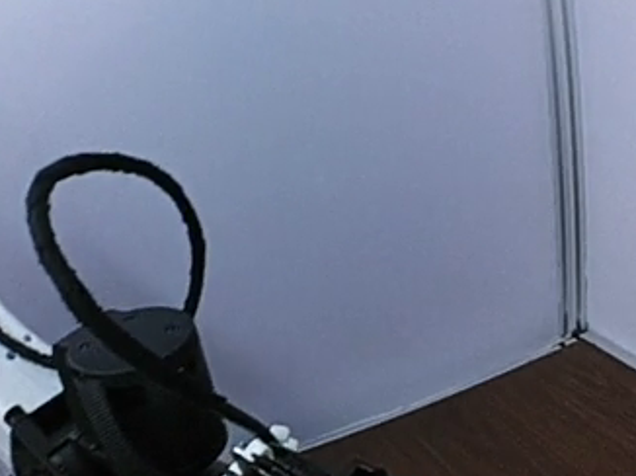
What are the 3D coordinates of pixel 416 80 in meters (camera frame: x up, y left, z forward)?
(0.186, -0.116, 0.763)

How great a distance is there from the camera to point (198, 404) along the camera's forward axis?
26.2cm

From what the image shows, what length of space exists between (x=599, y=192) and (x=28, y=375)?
0.744 metres

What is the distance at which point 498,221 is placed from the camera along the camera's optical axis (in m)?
0.861

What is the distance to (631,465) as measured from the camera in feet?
2.105

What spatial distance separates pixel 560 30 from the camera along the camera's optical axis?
792mm

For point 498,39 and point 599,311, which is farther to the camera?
point 599,311

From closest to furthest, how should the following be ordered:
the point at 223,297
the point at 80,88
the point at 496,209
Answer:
the point at 80,88 < the point at 223,297 < the point at 496,209

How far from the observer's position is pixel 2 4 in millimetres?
588

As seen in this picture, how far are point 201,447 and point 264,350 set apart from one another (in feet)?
1.742

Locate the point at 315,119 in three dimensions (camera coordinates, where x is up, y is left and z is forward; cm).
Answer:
(13.2, 0.4, 73.6)

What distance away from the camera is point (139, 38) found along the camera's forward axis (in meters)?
0.646

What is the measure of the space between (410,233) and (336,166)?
13.4 cm

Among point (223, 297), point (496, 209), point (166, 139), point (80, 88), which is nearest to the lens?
point (80, 88)

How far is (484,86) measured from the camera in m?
0.797

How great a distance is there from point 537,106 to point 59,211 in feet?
1.993

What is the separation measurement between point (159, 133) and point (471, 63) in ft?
1.264

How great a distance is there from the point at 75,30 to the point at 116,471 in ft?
1.608

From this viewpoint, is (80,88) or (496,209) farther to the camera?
(496,209)

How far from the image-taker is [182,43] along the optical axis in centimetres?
66.2

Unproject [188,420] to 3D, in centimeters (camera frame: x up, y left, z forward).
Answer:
(-7.5, 5.4, 26.3)

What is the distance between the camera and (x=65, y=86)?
634 mm

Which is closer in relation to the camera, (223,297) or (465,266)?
(223,297)
